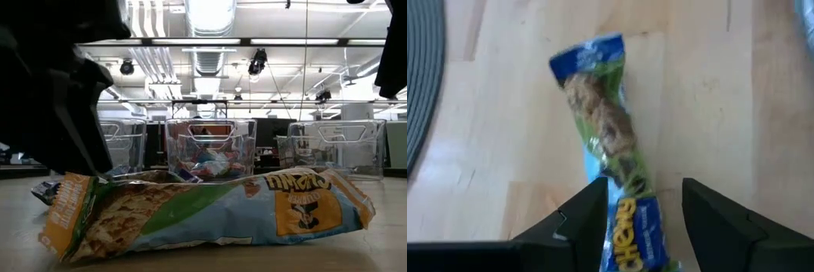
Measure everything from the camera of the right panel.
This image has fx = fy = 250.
* **left or right from the gripper to the blue-and-green wrapper at pixel x=603, y=134:** left
* **the blue-and-green wrapper at pixel x=603, y=134 ahead of fingertips along the approach axis (cm):** 2.1
* **the blue-and-green wrapper at pixel x=603, y=134 vertical misalignment, end effector frame (cm; use signs: + is down):** -1.7
